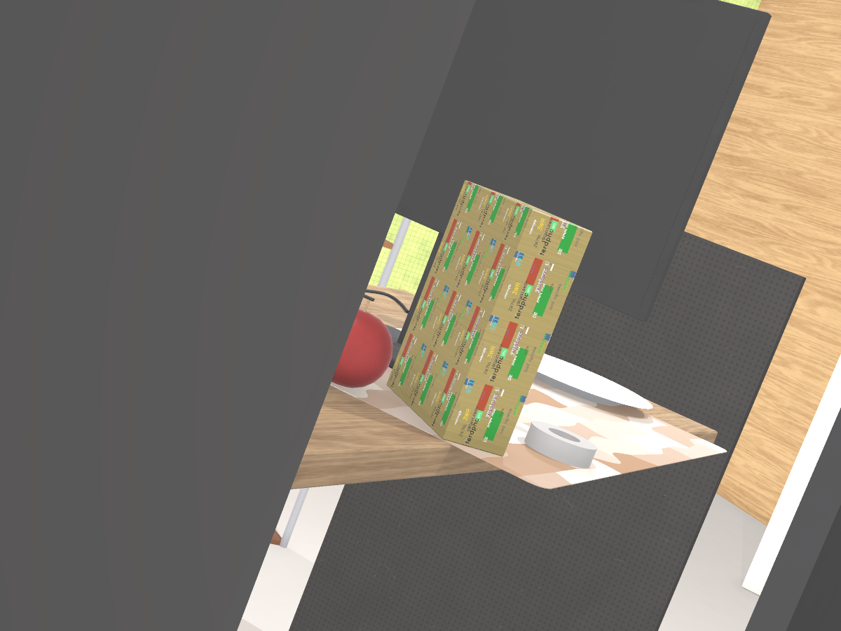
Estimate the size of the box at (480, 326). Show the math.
Actual span ≈ 20.8 cm
Endpoints: (438, 434), (529, 204)
Span in pixels = √((529 - 438)² + (434 - 204)²) = 247 px
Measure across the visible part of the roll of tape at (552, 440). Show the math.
Actual span ≈ 6.4 cm
Endpoints: (528, 431), (593, 457)
Span in pixels = √((593 - 528)² + (457 - 431)²) = 70 px
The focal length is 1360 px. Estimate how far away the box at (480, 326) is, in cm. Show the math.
Depth = focal length · actual span / span in pixels = 1360 · 20.8 / 247 = 114.5 cm
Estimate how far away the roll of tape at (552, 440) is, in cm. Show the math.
Depth = focal length · actual span / span in pixels = 1360 · 6.4 / 70 = 124.3 cm
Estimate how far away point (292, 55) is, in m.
0.92
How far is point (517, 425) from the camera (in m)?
1.34
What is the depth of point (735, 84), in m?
1.28
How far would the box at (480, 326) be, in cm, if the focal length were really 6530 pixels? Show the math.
Depth = focal length · actual span / span in pixels = 6530 · 20.8 / 247 = 549.9 cm
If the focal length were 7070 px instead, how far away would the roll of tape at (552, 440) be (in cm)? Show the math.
Depth = focal length · actual span / span in pixels = 7070 · 6.4 / 70 = 646.4 cm
